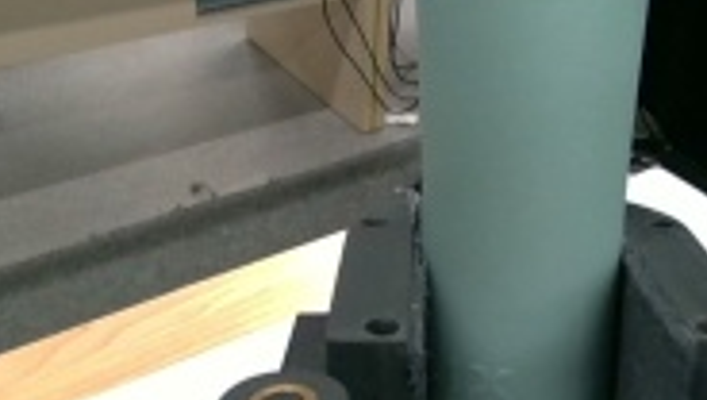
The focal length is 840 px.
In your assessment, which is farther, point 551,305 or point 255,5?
point 255,5

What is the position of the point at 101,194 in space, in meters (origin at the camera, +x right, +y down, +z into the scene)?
(-0.509, -0.010, 1.756)

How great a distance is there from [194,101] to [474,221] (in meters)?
2.052

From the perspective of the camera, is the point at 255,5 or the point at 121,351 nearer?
the point at 121,351

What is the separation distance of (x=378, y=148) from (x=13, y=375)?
58.27 inches

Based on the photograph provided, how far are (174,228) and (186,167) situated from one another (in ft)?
0.717

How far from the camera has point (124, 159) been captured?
1868 mm

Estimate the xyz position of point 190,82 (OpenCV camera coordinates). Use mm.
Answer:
(-408, -296, 2173)

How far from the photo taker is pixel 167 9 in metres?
1.572

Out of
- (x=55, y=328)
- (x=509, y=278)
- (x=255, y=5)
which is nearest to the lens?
(x=509, y=278)

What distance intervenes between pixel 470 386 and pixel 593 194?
0.085 feet

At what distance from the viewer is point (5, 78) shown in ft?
7.056

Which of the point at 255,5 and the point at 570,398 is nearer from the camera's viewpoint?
the point at 570,398

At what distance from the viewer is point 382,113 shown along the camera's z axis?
1998 millimetres

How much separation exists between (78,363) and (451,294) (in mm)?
451

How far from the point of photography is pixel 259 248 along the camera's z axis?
5.346 ft

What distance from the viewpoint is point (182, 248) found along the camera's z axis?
1.619 meters

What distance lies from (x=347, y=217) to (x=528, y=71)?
164.7 cm

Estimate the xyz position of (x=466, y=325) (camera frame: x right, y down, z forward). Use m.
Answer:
(0.013, 0.014, 0.091)

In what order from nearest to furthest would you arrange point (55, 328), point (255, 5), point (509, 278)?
point (509, 278)
point (55, 328)
point (255, 5)

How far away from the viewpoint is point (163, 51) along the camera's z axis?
7.562ft

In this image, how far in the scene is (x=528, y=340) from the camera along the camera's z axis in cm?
8.8

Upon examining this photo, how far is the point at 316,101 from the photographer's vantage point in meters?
2.109
